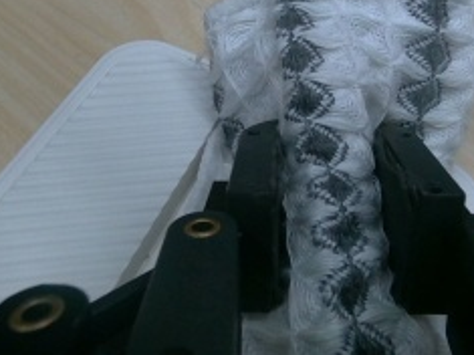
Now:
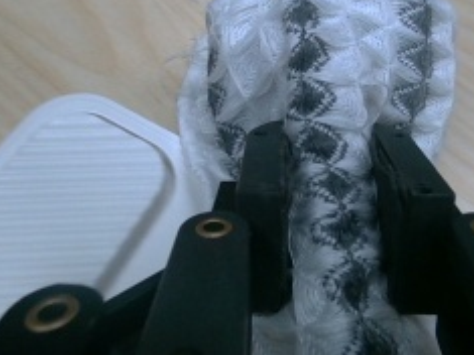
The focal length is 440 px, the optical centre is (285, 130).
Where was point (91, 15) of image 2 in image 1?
[141, 8]
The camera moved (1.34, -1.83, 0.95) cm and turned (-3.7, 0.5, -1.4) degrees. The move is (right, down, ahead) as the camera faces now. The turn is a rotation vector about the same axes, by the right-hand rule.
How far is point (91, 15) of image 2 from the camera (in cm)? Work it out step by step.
In image 1: (141, 8)
Lens distortion: small
With the camera's turn undone = (141, 8) rotated by (3.7, -0.5, 1.4) degrees = (137, -27)
Parallax in x = 137 − 91 = 46 px
Pixels from centre = 137 − 285 = -148 px
Depth = (focal length × move right − pixels from centre × move ahead) ÷ parallax = (440 × 1.34 − (-148) × 0.95) ÷ 46 = (589.6 − (-140.6)) ÷ 46 = 730.2 ÷ 46 = 15.9 cm
